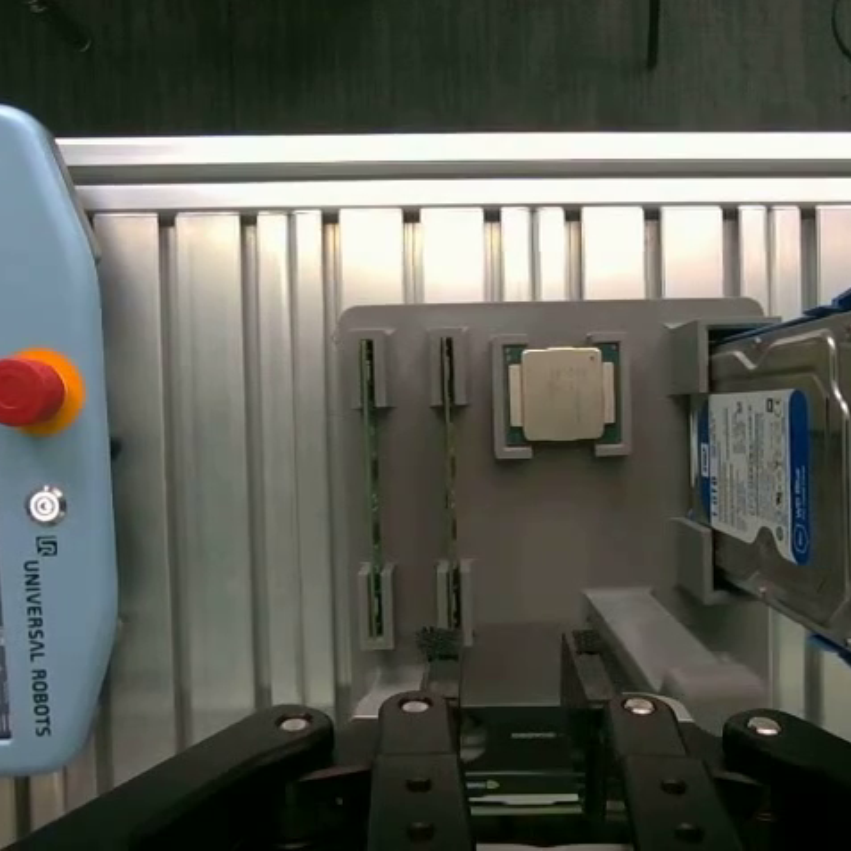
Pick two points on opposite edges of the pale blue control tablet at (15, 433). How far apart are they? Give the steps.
Actual span ~ 29.0 cm
Endpoints: (15, 111), (15, 773)
Apparent span = 773 - 111 = 662 px
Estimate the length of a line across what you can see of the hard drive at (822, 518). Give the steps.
Actual span ~ 10.3 cm
Endpoints: (822, 311), (822, 636)
Apparent span = 636 - 311 = 325 px
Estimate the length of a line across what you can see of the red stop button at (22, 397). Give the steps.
Actual span ~ 2.7 cm
Endpoints: (22, 359), (22, 425)
Apparent span = 425 - 359 = 66 px
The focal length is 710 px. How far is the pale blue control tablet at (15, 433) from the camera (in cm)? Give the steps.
Depth = focal length * actual span / apparent span = 710 * 29.0 / 662 = 31.1 cm
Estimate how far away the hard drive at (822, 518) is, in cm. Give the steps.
Depth = focal length * actual span / apparent span = 710 * 10.3 / 325 = 22.5 cm
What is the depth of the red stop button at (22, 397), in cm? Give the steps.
Depth = focal length * actual span / apparent span = 710 * 2.7 / 66 = 29.0 cm
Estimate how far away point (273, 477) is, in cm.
34.6
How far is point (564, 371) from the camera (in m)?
0.328
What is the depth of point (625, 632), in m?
0.287
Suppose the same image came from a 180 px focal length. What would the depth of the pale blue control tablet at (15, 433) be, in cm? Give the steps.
Depth = focal length * actual span / apparent span = 180 * 29.0 / 662 = 7.9 cm
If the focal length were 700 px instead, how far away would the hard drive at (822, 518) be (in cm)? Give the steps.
Depth = focal length * actual span / apparent span = 700 * 10.3 / 325 = 22.2 cm
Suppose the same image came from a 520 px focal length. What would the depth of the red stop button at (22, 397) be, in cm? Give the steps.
Depth = focal length * actual span / apparent span = 520 * 2.7 / 66 = 21.3 cm
